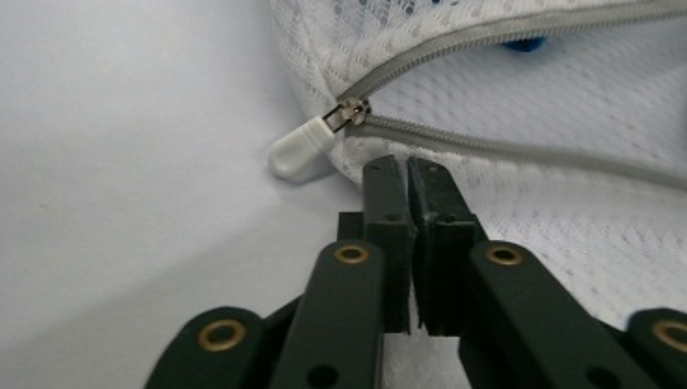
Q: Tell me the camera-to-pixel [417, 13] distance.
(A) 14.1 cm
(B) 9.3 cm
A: A
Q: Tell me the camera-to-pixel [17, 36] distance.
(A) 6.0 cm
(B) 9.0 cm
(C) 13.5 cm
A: C
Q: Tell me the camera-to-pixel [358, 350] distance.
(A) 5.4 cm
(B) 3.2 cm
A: A
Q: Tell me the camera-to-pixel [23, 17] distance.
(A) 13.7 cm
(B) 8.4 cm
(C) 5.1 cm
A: A
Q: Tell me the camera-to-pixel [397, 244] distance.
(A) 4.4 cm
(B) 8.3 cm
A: B
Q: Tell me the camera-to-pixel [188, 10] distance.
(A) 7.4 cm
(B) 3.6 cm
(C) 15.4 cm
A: C
